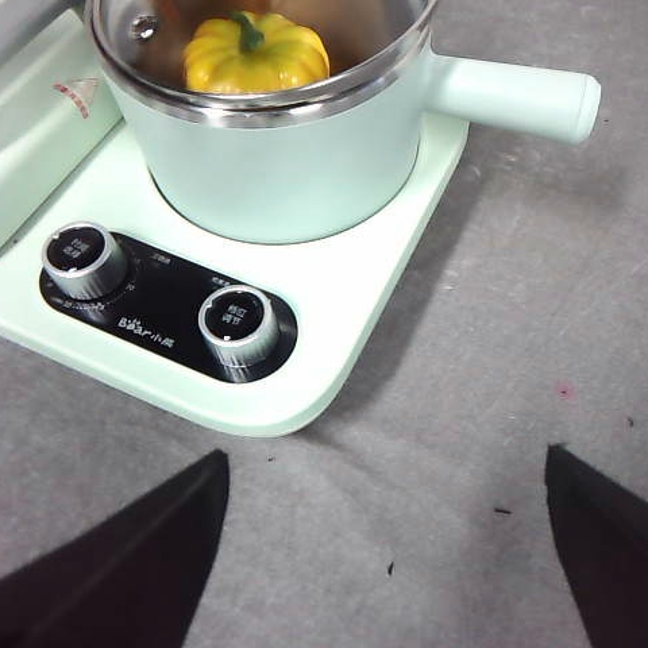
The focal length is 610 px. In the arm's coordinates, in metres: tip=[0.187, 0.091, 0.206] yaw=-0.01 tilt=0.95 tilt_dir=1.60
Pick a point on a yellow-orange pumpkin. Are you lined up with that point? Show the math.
Yellow-orange pumpkin: at (257, 53)
Spot straight below the gripper: (405, 612)
Offset right in the picture ≈ -0.070 m
Offset up in the picture ≈ 0.245 m
Picture right, in the arm's axes = (cos(yaw), sin(yaw)) = (cos(-0.01), sin(-0.01)) = (1.000, -0.010)
Picture up, in the arm's axes = (-sin(yaw), cos(yaw)) = (0.010, 1.000)
Move = offset right × picture right + offset up × picture up = -0.070 × (1.000, -0.010) + 0.245 × (0.010, 1.000) = (-0.068, 0.246) m
Goal = tip + move = (0.187, 0.091) + (-0.068, 0.246) = (0.119, 0.337) m
Distance to move = √((-0.068)² + 0.246²) = 0.255 m
Lined up (within 0.02 m)? 0.255 ≥ 0.02, so no
